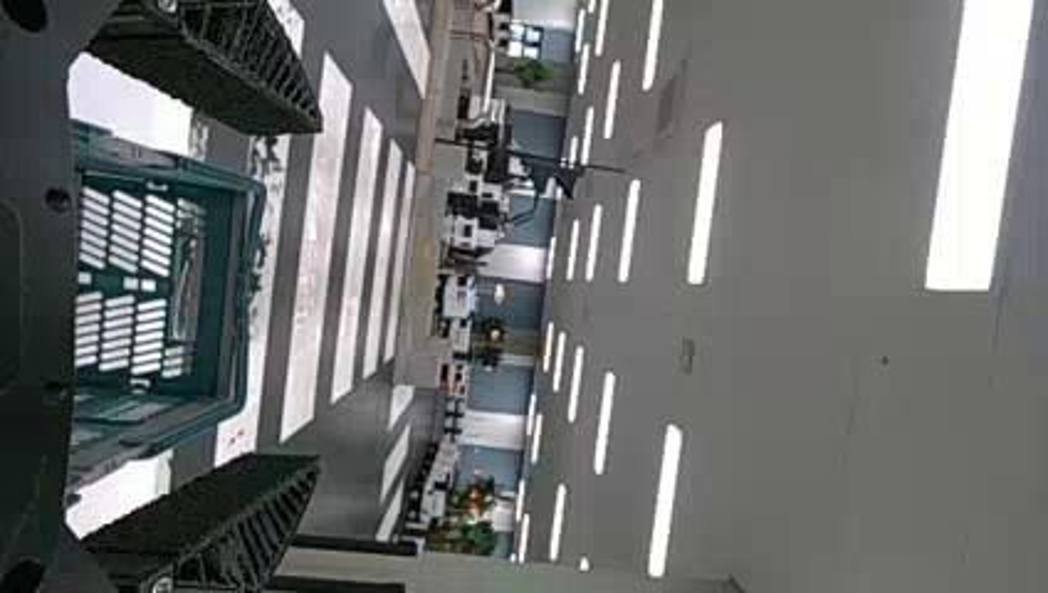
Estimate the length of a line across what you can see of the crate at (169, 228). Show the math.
Real size ≈ 19.6 cm
Edge pixels: (165, 449), (168, 157)
Apparent size = sqrt((168 - 165)^2 + (449 - 157)^2) = 292 px
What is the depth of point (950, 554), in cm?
172.6
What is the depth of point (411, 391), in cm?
849.2
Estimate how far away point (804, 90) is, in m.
3.035
